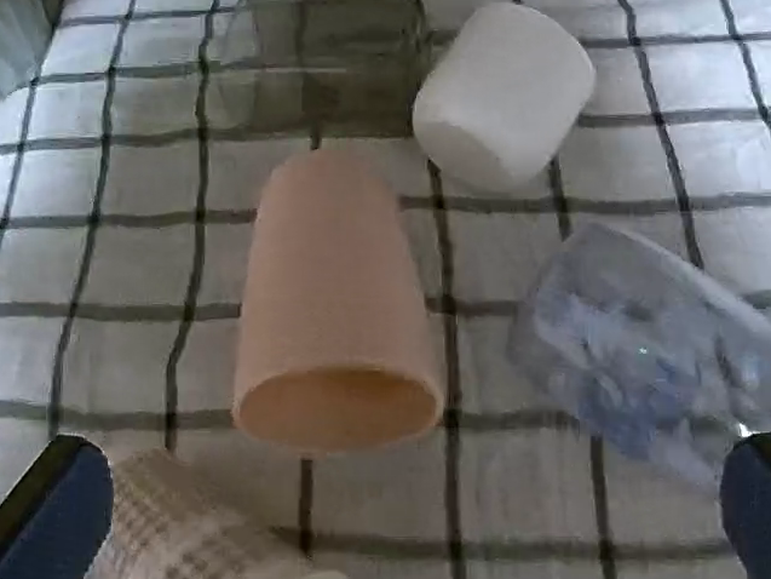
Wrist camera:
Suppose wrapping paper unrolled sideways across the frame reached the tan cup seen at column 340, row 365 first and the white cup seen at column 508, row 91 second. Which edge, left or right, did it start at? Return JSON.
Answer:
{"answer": "left"}
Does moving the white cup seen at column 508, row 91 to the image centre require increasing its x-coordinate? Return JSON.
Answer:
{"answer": "no"}
